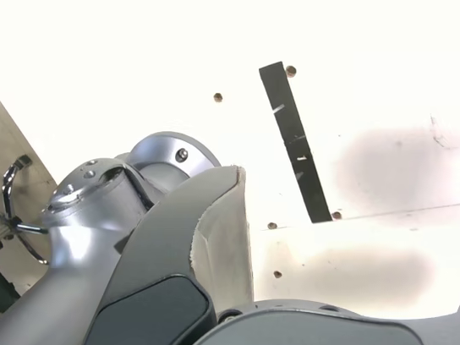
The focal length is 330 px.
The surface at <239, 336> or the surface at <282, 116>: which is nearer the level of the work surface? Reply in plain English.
Of the surface at <239, 336> and the surface at <282, 116>, the surface at <282, 116> is lower.
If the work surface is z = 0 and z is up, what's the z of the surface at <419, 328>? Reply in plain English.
The surface at <419, 328> is 22.1 cm above the work surface.
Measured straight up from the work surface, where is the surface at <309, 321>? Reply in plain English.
Relative to the work surface, the height of the surface at <309, 321> is 22.3 cm.
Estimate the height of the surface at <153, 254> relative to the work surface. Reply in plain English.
Relative to the work surface, the height of the surface at <153, 254> is 21.0 cm.
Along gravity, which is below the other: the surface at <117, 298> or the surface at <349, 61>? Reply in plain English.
The one that's lower is the surface at <349, 61>.
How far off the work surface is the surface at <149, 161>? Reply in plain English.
The surface at <149, 161> is 2.4 cm above the work surface.
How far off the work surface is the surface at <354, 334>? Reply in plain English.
Measured up from the work surface, the surface at <354, 334> is at 22.4 cm.
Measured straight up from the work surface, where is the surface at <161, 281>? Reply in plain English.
Measured up from the work surface, the surface at <161, 281> is at 21.8 cm.
